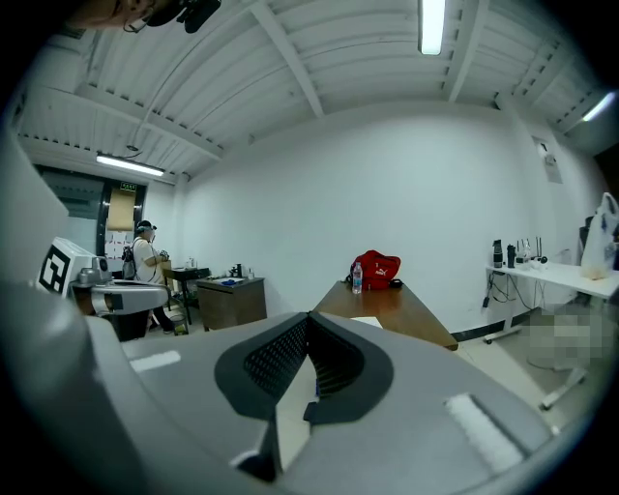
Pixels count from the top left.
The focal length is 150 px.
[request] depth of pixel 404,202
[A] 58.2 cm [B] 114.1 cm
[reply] [B]
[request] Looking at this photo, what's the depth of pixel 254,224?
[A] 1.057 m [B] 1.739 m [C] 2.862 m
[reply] [B]
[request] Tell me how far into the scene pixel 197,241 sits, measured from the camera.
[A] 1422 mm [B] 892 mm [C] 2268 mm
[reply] [C]
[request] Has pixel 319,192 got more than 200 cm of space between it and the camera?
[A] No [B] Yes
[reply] [A]
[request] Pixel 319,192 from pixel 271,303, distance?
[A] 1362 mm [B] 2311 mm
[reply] [A]
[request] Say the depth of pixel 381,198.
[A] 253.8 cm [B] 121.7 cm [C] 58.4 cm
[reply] [B]
